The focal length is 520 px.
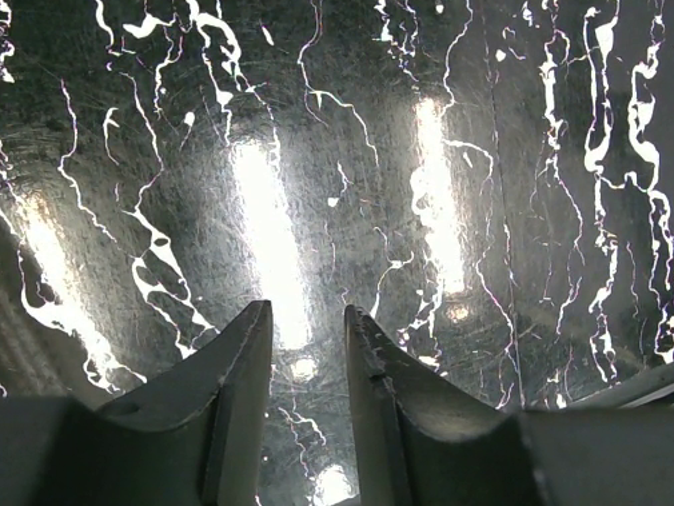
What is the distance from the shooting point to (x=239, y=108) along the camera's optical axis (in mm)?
270

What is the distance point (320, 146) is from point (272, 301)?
9.2cm

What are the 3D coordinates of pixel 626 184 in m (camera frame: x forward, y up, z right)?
(0.371, 0.048, 0.203)

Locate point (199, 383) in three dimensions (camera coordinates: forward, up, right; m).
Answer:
(0.083, -0.021, -0.022)

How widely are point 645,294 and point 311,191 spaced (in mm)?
276

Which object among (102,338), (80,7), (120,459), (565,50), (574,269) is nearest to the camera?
(120,459)

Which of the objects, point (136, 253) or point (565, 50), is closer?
point (136, 253)

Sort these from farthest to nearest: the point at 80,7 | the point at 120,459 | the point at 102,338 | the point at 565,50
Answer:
1. the point at 565,50
2. the point at 102,338
3. the point at 80,7
4. the point at 120,459

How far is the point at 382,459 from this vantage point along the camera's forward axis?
2.56 inches

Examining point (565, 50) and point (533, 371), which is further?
point (533, 371)

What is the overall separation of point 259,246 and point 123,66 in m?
0.115

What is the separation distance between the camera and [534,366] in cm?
37.6

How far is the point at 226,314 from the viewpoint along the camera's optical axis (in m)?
0.291

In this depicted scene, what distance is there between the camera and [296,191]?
11.41 inches

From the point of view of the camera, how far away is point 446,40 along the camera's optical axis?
0.990 ft

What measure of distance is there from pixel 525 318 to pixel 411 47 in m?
0.196

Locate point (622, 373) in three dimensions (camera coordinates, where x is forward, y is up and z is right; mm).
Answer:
(409, -93, 220)

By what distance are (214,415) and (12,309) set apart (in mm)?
234

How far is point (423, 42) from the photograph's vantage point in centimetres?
29.7

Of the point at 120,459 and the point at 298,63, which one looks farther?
the point at 298,63

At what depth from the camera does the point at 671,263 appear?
0.402 meters

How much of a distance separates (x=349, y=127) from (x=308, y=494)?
0.759ft

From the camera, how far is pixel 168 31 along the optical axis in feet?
0.823
